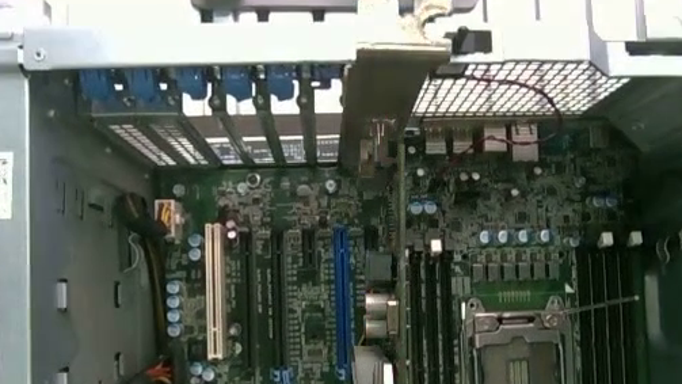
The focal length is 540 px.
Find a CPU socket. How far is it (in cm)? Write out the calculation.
Pixel: (517, 353)
Edges: (462, 376), (574, 372)
Span in the image = sqrt((574 - 462)**2 + (376 - 372)**2) = 112 px
Real span ~ 7.8 cm
Distance = focal length * real span / span in the image = 540 * 7.8 / 112 = 37.6 cm
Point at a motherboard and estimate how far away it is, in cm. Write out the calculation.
Pixel: (513, 326)
Edges: (187, 374), (642, 331)
Span in the image = sqrt((642 - 187)**2 + (374 - 331)**2) = 457 px
Real span ~ 30.7 cm
Distance = focal length * real span / span in the image = 540 * 30.7 / 457 = 36.3 cm
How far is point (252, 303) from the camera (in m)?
0.352
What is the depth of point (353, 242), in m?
0.359
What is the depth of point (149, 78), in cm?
23.5
